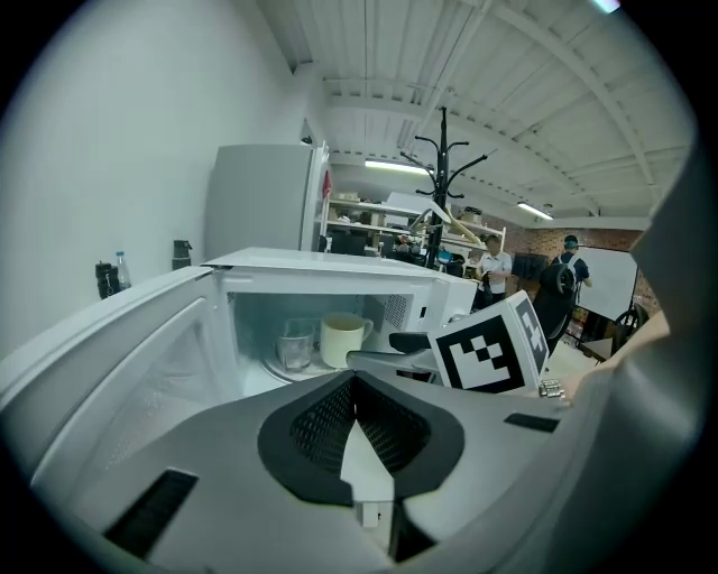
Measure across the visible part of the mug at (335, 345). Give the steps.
Actual size ≈ 11.6 cm
Edge pixels: (326, 364), (352, 312)
Size in pixels = √((352 - 326)² + (364 - 312)²) = 58 px
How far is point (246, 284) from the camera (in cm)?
18.2
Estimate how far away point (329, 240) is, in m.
3.081
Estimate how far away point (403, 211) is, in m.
3.268
